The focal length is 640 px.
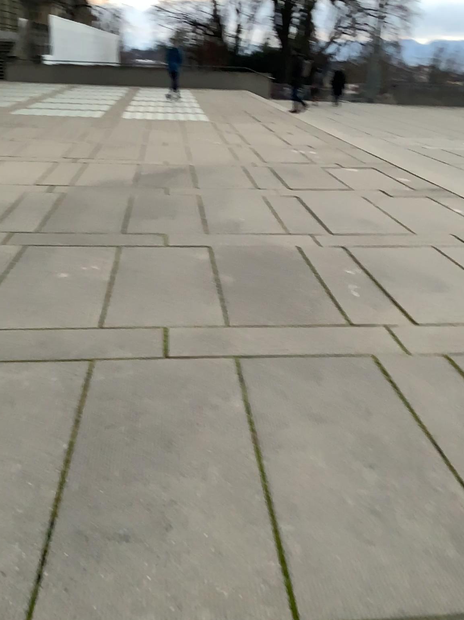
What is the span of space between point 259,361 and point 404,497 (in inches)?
46.7

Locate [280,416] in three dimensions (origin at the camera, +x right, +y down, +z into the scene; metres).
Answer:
(0.21, 0.47, 2.86)

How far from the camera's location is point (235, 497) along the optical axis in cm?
232

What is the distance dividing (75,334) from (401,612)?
90.2 inches

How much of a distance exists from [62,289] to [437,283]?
259cm

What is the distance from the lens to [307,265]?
15.7 ft

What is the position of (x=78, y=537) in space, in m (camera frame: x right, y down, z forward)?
(-0.50, 0.73, 2.11)

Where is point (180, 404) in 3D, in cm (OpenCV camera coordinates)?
(-23, 42, 293)

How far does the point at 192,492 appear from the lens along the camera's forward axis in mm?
2345

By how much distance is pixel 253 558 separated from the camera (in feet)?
6.74

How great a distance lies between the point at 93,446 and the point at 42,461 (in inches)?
8.0

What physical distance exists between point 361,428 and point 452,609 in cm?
96

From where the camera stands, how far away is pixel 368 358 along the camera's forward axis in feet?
11.2

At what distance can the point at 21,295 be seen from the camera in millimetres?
4087

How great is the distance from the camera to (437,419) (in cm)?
287

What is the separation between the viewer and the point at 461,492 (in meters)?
2.41

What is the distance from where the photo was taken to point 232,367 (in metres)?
3.29

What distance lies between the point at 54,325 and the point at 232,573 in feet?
6.84
